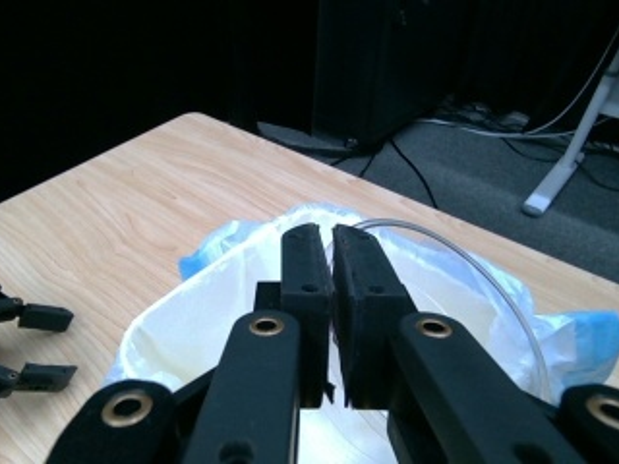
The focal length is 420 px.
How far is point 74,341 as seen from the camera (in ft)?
1.213

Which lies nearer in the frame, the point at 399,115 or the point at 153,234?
the point at 153,234

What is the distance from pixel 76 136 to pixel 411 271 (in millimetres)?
1020

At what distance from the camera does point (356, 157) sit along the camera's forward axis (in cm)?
177.8

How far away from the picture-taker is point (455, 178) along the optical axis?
1.661 meters

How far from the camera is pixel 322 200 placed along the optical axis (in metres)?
0.517

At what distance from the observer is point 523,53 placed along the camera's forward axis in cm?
178.5

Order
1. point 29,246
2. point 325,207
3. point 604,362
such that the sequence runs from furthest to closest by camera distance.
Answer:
point 29,246
point 325,207
point 604,362

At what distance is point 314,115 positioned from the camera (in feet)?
5.489

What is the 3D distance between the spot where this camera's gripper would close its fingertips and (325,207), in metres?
0.172

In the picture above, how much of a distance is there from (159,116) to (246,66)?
356 mm

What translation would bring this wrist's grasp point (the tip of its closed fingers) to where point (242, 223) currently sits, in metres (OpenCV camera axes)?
(-0.049, -0.012, 0.170)

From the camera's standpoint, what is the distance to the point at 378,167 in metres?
1.721

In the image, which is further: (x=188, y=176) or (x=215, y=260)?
(x=188, y=176)

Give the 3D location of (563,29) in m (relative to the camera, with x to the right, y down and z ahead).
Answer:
(0.972, -0.775, 1.646)

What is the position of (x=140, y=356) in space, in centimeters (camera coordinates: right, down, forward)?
(-8.4, 6.2, 20.5)

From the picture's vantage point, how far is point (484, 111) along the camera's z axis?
6.591ft

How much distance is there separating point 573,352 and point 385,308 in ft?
0.516

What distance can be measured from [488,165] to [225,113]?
1070mm

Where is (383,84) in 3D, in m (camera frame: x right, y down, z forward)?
(0.270, -0.541, 1.548)

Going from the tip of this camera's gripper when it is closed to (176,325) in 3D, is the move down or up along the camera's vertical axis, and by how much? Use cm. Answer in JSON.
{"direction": "down", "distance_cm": 4.5}

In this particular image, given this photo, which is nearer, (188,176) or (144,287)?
(144,287)

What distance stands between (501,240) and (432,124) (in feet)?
5.386

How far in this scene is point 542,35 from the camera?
5.595 feet

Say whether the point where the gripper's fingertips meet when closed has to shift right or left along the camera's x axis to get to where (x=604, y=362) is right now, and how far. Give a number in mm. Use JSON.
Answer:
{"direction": "right", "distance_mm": 129}

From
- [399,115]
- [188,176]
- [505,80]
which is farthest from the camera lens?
[505,80]

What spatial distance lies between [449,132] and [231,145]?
1545 millimetres
